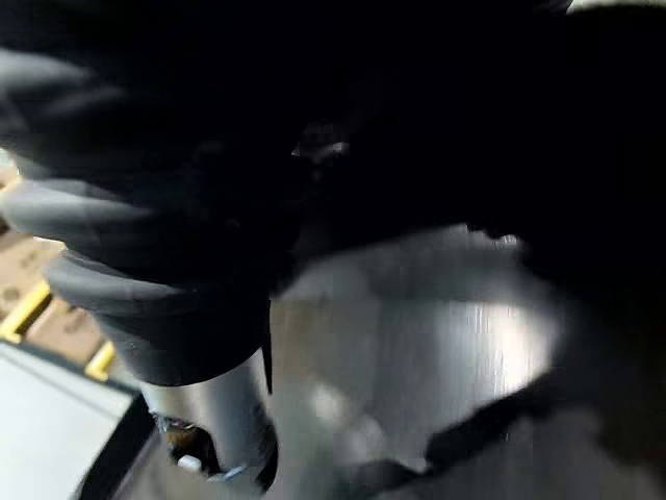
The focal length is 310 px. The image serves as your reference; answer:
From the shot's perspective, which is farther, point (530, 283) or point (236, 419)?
point (530, 283)

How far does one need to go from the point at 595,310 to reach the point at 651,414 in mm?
31

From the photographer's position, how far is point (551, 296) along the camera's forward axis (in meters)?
0.11

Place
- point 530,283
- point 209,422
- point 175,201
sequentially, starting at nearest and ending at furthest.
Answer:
1. point 175,201
2. point 209,422
3. point 530,283

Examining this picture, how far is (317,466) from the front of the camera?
127 mm

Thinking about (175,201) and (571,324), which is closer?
(175,201)

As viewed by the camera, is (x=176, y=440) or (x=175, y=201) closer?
(x=175, y=201)

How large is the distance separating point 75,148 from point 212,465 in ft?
0.26

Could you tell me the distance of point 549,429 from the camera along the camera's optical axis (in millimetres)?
95

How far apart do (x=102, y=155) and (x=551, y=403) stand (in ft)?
0.42

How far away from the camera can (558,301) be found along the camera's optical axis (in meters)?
0.11

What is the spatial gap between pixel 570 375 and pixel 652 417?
2.1 cm

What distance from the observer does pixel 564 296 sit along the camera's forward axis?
0.11 metres

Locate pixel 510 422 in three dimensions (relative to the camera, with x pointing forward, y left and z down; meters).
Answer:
(0.100, -0.058, 0.050)

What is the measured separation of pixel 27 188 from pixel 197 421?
0.191ft

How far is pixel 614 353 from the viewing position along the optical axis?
0.309 feet

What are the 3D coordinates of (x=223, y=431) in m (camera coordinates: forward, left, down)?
(0.079, 0.026, 0.042)

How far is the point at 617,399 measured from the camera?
9.0 centimetres

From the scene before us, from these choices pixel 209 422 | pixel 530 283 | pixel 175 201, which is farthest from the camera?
pixel 530 283

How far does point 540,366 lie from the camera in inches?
4.03

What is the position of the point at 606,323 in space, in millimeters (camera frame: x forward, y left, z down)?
(98, -87, 18)

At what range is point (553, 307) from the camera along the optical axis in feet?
0.35
